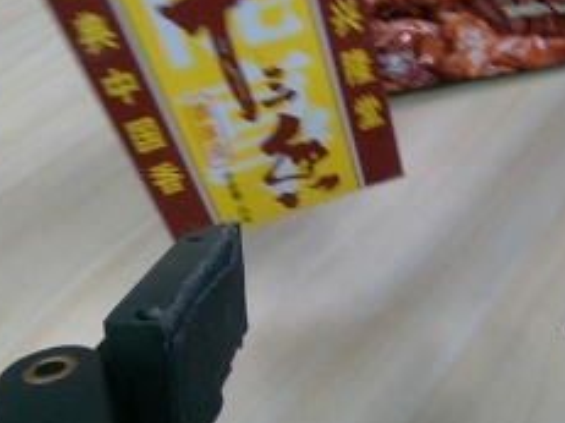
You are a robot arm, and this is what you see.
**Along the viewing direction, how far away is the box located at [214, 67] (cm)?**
13.7

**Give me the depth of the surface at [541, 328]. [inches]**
6.2

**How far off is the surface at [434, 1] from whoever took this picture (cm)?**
25.5

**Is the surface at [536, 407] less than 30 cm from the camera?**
Yes

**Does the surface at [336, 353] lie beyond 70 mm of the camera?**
Yes

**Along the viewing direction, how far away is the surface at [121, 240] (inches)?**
8.3

